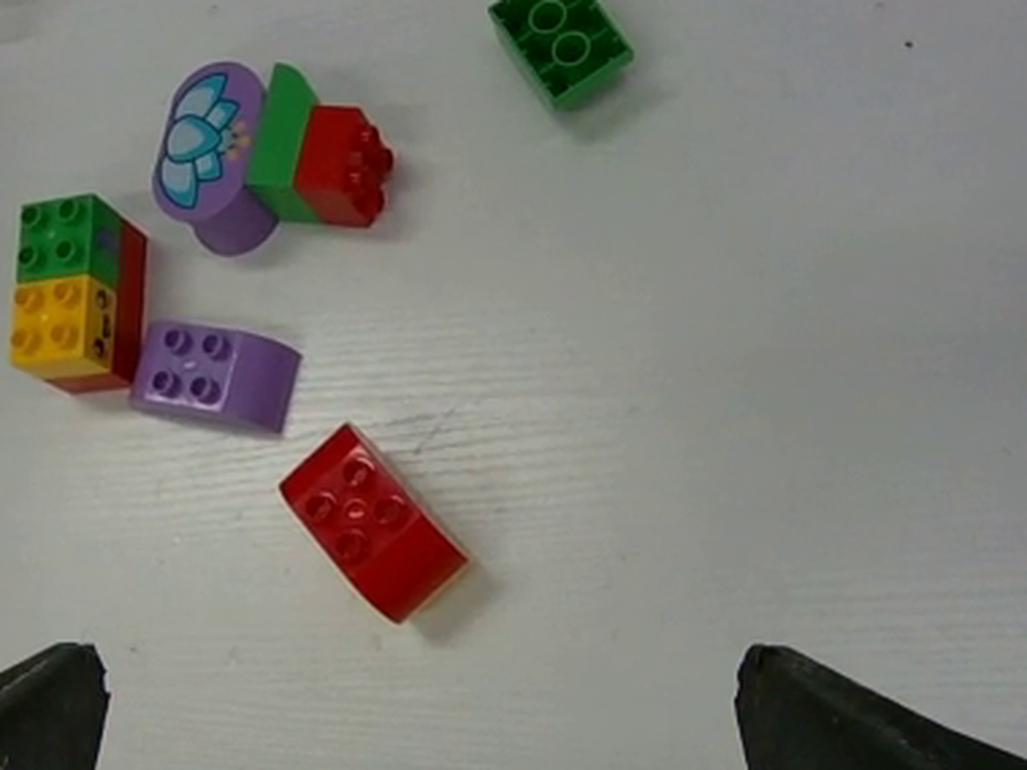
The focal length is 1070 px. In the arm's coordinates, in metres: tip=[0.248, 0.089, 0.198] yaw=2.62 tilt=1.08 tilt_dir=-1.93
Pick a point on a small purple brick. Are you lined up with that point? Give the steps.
Small purple brick: at (201, 372)
Spot straight below the gripper: (604, 705)
Offset right in the image ≈ -0.137 m
Offset up in the image ≈ 0.117 m
Image right, in the arm's axes = (cos(yaw), sin(yaw)) = (cos(2.62), sin(2.62)) = (-0.867, 0.498)
Image up, in the arm's axes = (-sin(yaw), cos(yaw)) = (-0.498, -0.867)
Move = offset right * image right + offset up * image up = -0.137 * (-0.867, 0.498) + 0.117 * (-0.498, -0.867) = (0.061, -0.170) m
Target = tip + move = (0.248, 0.089) + (0.061, -0.170) = (0.309, -0.081) m
Distance to move = sqrt(0.061^2 + (-0.170)^2) = 0.181 m
Lined up (within 0.02 m)? 0.181 >= 0.02, so no
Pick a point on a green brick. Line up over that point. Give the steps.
Green brick: at (551, 23)
Spot straight below the gripper: (604, 705)
Offset right in the image ≈ -0.008 m
Offset up in the image ≈ 0.237 m
Image right, in the arm's axes = (cos(yaw), sin(yaw)) = (cos(2.62), sin(2.62)) = (-0.867, 0.498)
Image up, in the arm's axes = (-sin(yaw), cos(yaw)) = (-0.498, -0.867)
Move = offset right * image right + offset up * image up = -0.008 * (-0.867, 0.498) + 0.237 * (-0.498, -0.867) = (-0.111, -0.209) m
Target = tip + move = (0.248, 0.089) + (-0.111, -0.209) = (0.137, -0.120) m
Distance to move = sqrt((-0.111)^2 + (-0.209)^2) = 0.237 m
Lined up before moving (within 0.02 m)? 0.237 >= 0.02, so no
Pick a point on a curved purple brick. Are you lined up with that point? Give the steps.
Curved purple brick: at (201, 191)
Spot straight below the gripper: (604, 705)
Offset right in the image ≈ -0.133 m
Offset up in the image ≈ 0.181 m
Image right, in the arm's axes = (cos(yaw), sin(yaw)) = (cos(2.62), sin(2.62)) = (-0.867, 0.498)
Image up, in the arm's axes = (-sin(yaw), cos(yaw)) = (-0.498, -0.867)
Move = offset right * image right + offset up * image up = -0.133 * (-0.867, 0.498) + 0.181 * (-0.498, -0.867) = (0.025, -0.223) m
Target = tip + move = (0.248, 0.089) + (0.025, -0.223) = (0.273, -0.134) m
Distance to move = sqrt(0.025^2 + (-0.223)^2) = 0.224 m
Lined up (within 0.02 m)? 0.224 >= 0.02, so no
